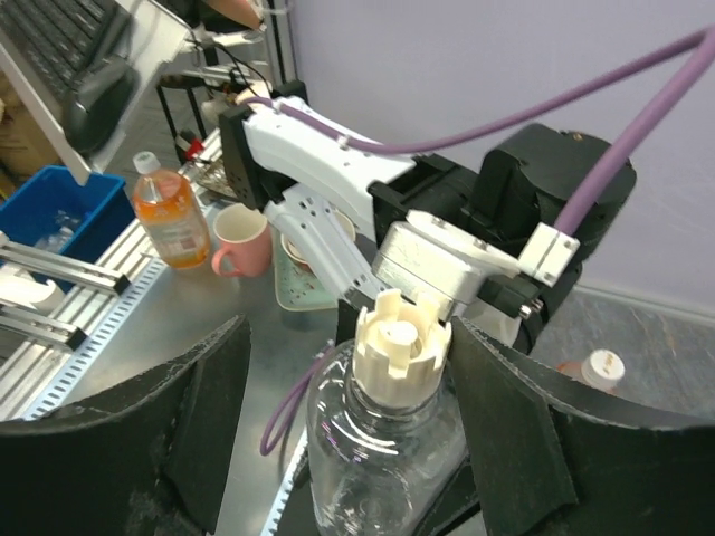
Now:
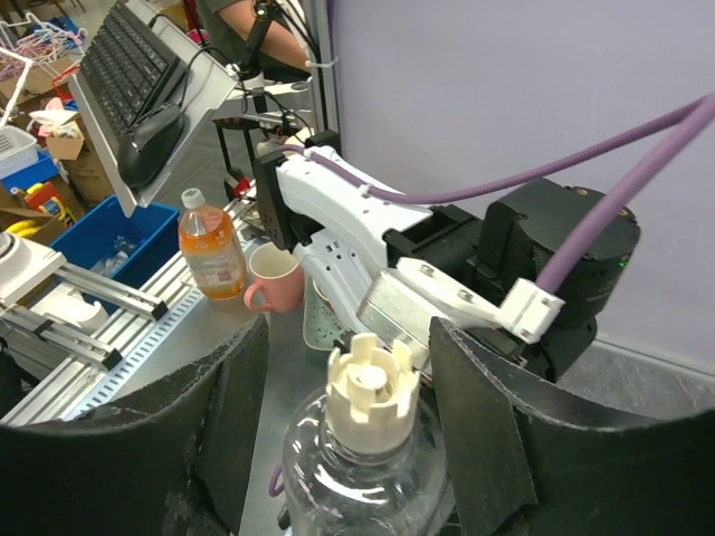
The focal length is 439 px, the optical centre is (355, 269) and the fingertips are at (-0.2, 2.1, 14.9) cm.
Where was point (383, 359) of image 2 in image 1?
[412, 313]
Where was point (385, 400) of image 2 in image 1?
[416, 355]
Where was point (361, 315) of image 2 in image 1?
[377, 271]
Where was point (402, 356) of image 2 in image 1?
[431, 309]
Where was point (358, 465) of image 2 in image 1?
[390, 419]
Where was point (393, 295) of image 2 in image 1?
[412, 249]
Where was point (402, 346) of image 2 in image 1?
[429, 300]
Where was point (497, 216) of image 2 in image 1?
[495, 163]
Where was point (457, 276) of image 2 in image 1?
[460, 226]
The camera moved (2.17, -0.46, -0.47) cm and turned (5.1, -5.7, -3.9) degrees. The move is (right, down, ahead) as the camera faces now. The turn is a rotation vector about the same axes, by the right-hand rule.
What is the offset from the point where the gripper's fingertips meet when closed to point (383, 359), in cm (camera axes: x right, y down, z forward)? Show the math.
Same point in image 1: (412, 313)
Lens distortion: small
With the camera's turn undone = (412, 313) rotated by (-5.1, 5.7, 3.9) degrees = (454, 360)
Disparity in x = 454 − 383 = 71 px
Pixels from centre = 454 − 355 = 99 px
Depth = (focal length × move right − pixels from centre × move ahead) ÷ disparity = (439 × 2.17 − 99 × (-0.47)) ÷ 71 = (952.63 − (-46.53)) ÷ 71 = 999.16 ÷ 71 = 14.1 cm
Right of the camera = (x − centre x) × depth ÷ focal length = (383 − 355) × 14.1 ÷ 439 = 0.9 cm
Down from the camera = (y − centre y) × depth ÷ focal length = (359 − 269) × 14.1 ÷ 439 = 2.9 cm
Offset = (right, down, depth) − fingertips = (0.9, 2.9, 14.1) − (-0.2, 2.1, 14.9) = (1.1, 0.8, -0.8) cm
Is that point where the fingertips would close? yes
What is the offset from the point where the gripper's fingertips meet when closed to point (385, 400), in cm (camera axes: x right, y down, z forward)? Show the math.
Same point in image 1: (416, 355)
Lens distortion: small
With the camera's turn undone = (416, 355) rotated by (-5.1, 5.7, 3.9) degrees = (456, 404)
Disparity in x = 456 − 385 = 71 px
Pixels from centre = 456 − 355 = 101 px
Depth = (focal length × move right − pixels from centre × move ahead) ÷ disparity = (439 × 2.17 − 101 × (-0.47)) ÷ 71 = (952.63 − (-47.47)) ÷ 71 = 1000.1 ÷ 71 = 14.1 cm
Right of the camera = (x − centre x) × depth ÷ focal length = (385 − 355) × 14.1 ÷ 439 = 1.0 cm
Down from the camera = (y − centre y) × depth ÷ focal length = (400 − 269) × 14.1 ÷ 439 = 4.2 cm
Offset = (right, down, depth) − fingertips = (1.0, 4.2, 14.1) − (-0.2, 2.1, 14.9) = (1.2, 2.1, -0.8) cm
Is that point where the fingertips would close? yes
